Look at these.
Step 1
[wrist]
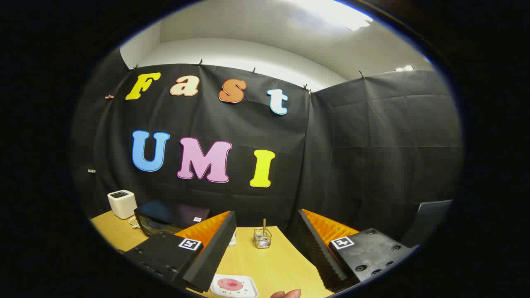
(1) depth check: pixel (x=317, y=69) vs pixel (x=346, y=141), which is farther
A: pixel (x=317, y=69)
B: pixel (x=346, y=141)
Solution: A
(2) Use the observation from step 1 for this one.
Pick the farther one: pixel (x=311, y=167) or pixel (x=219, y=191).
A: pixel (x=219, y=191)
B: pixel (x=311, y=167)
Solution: B
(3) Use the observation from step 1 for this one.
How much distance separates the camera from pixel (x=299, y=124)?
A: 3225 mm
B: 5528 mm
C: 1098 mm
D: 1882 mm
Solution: C
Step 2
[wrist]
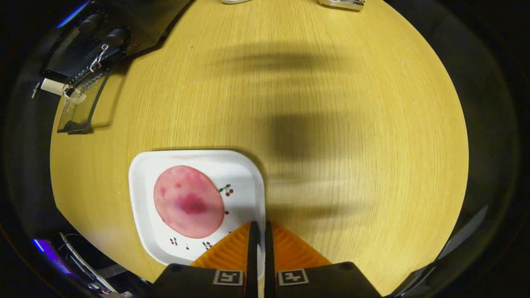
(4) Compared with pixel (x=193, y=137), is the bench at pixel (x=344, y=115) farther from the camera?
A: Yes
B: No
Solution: B
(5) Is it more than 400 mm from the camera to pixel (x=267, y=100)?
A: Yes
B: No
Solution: B
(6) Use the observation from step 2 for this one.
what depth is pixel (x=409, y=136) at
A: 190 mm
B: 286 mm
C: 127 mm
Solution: C
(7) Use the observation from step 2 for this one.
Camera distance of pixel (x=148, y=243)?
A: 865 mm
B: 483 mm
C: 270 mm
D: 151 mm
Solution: D
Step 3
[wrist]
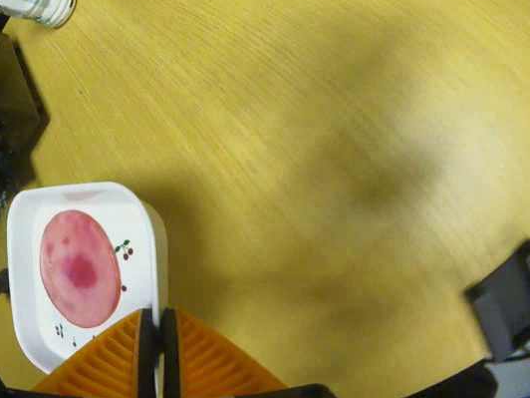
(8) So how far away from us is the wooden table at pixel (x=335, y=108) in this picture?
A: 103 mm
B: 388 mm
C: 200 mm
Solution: C
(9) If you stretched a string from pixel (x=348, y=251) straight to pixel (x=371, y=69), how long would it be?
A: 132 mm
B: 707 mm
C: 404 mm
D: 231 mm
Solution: A
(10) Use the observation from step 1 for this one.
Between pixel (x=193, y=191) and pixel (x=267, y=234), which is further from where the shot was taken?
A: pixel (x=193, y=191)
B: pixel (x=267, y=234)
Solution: A
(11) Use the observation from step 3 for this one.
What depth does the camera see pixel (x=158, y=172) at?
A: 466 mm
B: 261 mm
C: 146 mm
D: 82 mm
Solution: B
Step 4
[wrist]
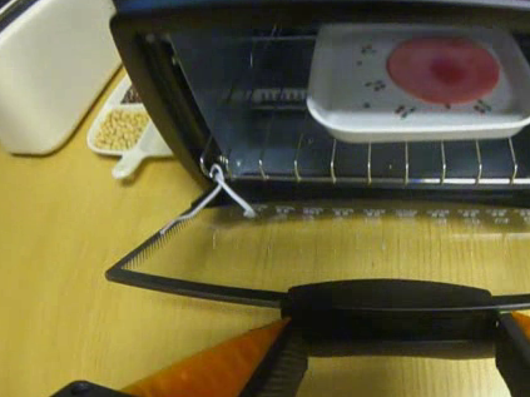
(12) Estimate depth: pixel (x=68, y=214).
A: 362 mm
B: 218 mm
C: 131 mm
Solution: A
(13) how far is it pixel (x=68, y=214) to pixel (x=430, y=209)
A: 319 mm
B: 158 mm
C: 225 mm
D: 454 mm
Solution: A
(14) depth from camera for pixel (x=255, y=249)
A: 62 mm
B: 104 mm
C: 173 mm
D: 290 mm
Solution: D
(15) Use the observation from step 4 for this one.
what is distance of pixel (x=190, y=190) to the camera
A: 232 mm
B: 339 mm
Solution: B
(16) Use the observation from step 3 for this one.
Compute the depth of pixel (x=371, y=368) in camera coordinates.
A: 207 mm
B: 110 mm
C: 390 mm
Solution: A
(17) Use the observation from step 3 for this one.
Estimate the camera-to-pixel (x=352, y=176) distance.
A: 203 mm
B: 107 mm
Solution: A
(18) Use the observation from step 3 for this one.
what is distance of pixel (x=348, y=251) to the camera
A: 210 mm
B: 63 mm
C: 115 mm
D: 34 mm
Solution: A
